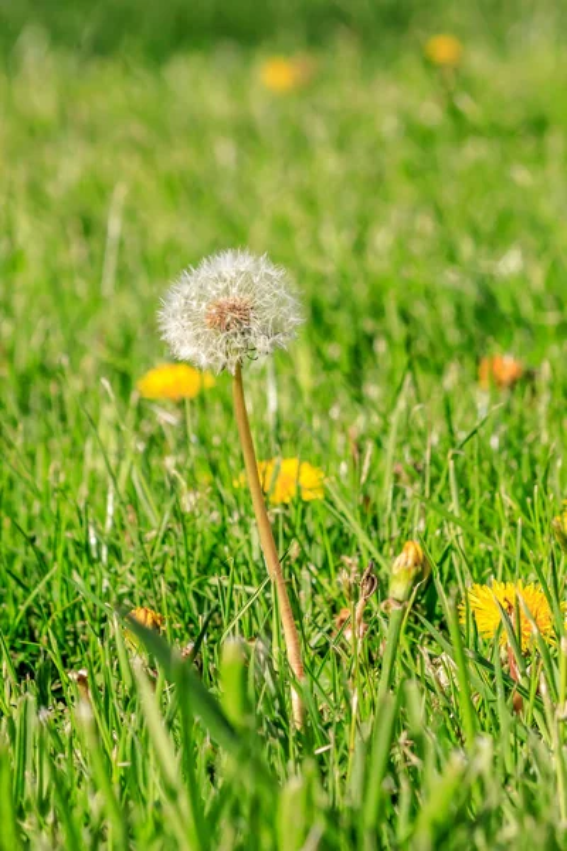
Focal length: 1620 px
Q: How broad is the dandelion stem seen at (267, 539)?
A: 0.4 cm.
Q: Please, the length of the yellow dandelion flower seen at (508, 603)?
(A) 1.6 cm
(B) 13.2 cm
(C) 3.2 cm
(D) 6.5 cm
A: C
